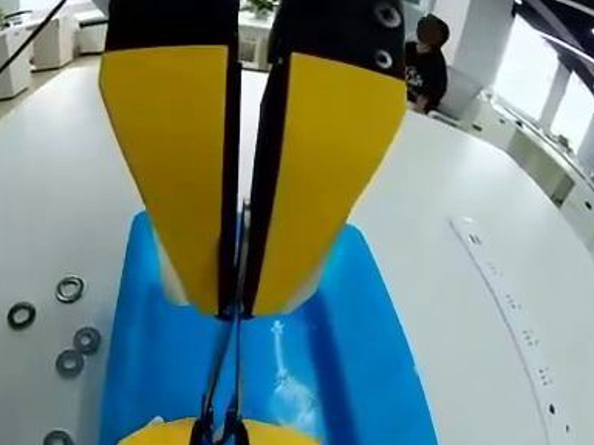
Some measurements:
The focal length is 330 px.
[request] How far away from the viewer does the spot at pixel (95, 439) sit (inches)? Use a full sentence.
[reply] The spot at pixel (95, 439) appears at a camera distance of 3.9 in.
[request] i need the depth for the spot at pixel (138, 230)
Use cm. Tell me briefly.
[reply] The depth of the spot at pixel (138, 230) is 14.0 cm.
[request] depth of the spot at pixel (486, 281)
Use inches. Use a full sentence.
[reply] In camera coordinates, the spot at pixel (486, 281) has a depth of 11.3 in.
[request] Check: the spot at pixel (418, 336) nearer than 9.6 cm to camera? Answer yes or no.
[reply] No
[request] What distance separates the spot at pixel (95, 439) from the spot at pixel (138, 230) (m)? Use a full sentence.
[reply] The 3D distance between the spot at pixel (95, 439) and the spot at pixel (138, 230) comes to 0.102 m.
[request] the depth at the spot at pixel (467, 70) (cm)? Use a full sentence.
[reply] Measured from the camera, the spot at pixel (467, 70) is 331.8 cm away.
